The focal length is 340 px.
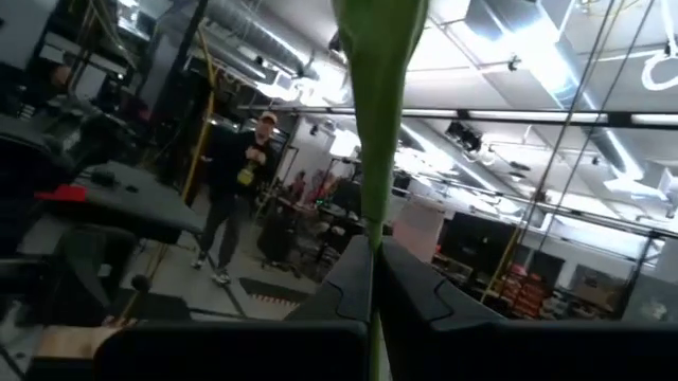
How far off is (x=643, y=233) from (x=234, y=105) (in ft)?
18.06

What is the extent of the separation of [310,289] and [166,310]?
2.01 metres

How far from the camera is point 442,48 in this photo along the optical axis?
11.657 feet

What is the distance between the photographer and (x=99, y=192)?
72.9 centimetres

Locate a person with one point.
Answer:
(238, 181)

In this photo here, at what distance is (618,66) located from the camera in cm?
267.4

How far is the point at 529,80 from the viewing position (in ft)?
11.44

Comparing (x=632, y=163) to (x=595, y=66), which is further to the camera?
(x=632, y=163)

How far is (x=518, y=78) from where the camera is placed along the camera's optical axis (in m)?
3.52

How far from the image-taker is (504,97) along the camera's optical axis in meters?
3.95

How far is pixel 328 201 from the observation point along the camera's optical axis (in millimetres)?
4873

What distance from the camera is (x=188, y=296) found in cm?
259.6

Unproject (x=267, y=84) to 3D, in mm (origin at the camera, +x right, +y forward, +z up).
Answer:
(-1075, 4922, 1553)

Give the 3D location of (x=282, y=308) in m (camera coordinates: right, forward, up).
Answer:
(-0.553, 3.158, -1.083)

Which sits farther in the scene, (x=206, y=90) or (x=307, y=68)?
(x=307, y=68)

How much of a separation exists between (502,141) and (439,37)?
6.869 feet

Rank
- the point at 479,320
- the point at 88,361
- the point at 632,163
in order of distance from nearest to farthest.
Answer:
the point at 479,320 < the point at 88,361 < the point at 632,163

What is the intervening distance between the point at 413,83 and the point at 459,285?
105.41 inches
